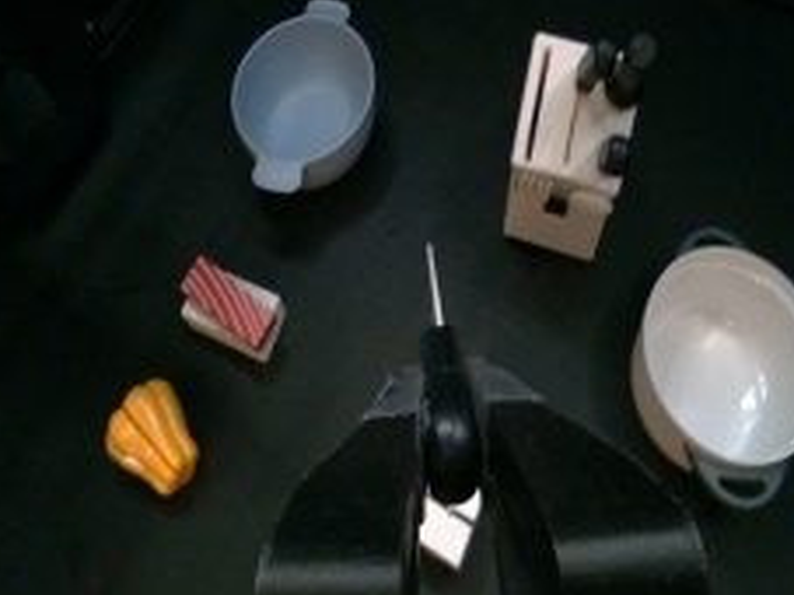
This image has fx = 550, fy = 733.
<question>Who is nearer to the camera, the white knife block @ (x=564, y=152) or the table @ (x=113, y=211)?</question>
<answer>white knife block</answer>
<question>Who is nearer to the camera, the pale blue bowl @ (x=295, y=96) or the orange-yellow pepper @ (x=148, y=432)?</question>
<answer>orange-yellow pepper</answer>
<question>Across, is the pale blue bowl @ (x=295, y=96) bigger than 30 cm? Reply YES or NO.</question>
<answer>NO</answer>
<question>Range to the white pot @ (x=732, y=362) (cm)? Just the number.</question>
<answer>41.5</answer>
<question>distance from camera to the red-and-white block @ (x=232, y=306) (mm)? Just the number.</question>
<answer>443</answer>
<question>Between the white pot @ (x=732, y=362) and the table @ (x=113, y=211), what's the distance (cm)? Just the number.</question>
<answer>55.5</answer>
